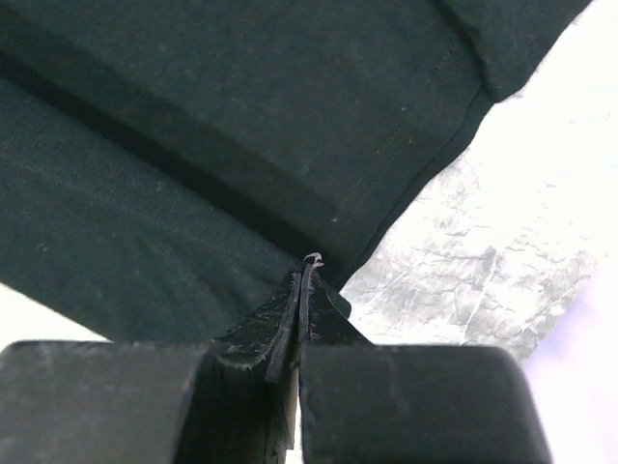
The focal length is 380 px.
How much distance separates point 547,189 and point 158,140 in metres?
0.185

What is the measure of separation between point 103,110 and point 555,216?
0.218m

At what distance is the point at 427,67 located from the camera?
0.532ft

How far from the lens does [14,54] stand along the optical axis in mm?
145

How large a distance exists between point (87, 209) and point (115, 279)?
3.4 cm

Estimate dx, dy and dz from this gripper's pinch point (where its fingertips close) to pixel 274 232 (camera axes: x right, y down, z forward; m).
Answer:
(-0.014, -0.017, 0.027)

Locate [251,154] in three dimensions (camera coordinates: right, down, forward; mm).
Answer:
(-28, -33, 164)

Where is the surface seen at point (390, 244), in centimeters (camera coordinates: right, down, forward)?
(3.7, 0.7, 18.9)

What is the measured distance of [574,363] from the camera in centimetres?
21.5

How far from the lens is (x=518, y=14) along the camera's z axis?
154mm

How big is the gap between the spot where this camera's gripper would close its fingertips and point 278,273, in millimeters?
24

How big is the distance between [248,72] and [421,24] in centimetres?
7.4

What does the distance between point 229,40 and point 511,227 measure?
15.9 cm

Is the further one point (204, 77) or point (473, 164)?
point (473, 164)

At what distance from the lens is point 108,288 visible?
174 millimetres

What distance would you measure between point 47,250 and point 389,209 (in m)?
0.156

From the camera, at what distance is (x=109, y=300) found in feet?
0.577

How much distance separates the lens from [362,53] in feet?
0.515

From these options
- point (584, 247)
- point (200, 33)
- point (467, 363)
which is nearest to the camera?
point (467, 363)

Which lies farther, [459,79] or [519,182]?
[519,182]

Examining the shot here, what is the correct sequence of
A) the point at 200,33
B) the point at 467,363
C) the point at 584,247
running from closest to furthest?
the point at 467,363 → the point at 200,33 → the point at 584,247

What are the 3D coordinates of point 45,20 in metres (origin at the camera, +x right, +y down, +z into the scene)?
(-0.103, -0.079, 0.142)

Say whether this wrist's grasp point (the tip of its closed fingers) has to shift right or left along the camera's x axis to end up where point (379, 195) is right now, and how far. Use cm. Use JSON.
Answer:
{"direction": "right", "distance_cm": 3.4}

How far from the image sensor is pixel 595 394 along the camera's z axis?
197 millimetres

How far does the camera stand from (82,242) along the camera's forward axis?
0.168 m

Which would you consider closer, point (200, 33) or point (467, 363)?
point (467, 363)

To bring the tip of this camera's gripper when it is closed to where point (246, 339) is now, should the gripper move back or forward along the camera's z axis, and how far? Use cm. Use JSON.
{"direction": "back", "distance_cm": 6.9}
